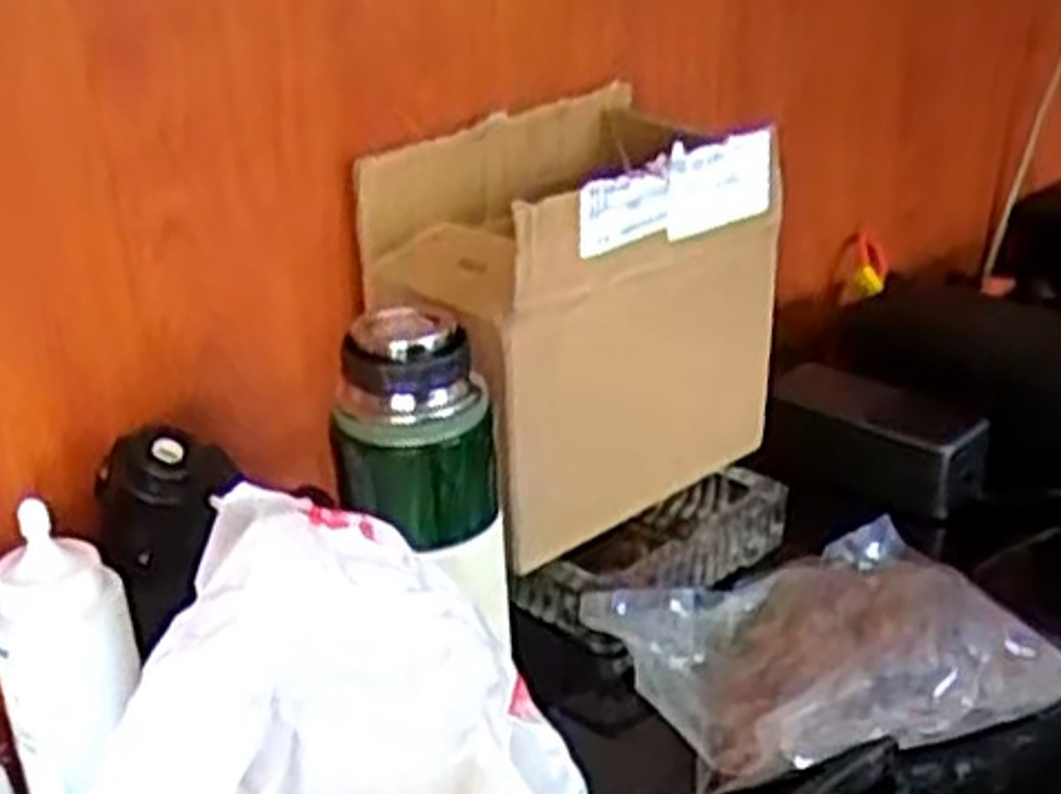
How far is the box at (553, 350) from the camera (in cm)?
75.3
